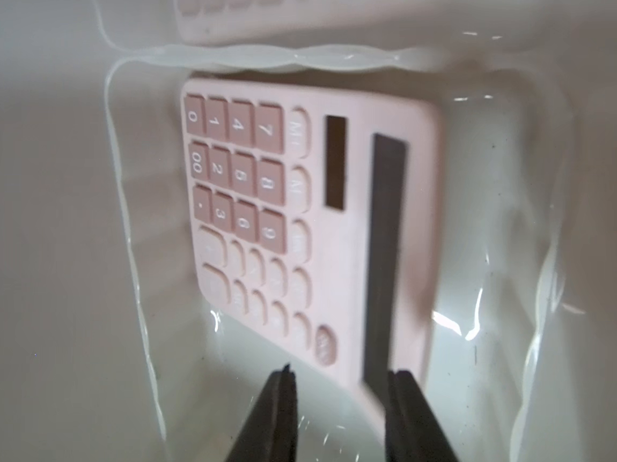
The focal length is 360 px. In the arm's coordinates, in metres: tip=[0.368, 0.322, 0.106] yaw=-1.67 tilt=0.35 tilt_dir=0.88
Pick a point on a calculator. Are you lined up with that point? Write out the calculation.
Calculator: at (313, 213)
Spot straight below the gripper: (404, 245)
Offset right in the picture ≈ -0.025 m
Offset up in the picture ≈ 0.032 m
Picture right, in the arm's axes = (cos(yaw), sin(yaw)) = (cos(-1.67), sin(-1.67)) = (-0.099, -0.995)
Picture up, in the arm's axes = (-sin(yaw), cos(yaw)) = (0.995, -0.099)
Move = offset right * picture right + offset up * picture up = -0.025 * (-0.099, -0.995) + 0.032 * (0.995, -0.099) = (0.034, 0.022) m
New position = tip + move = (0.368, 0.322) + (0.034, 0.022) = (0.402, 0.344) m
Distance to move = sqrt(0.034^2 + 0.022^2) = 0.040 m
Lined up (within 0.02 m)? 0.040 >= 0.02, so no
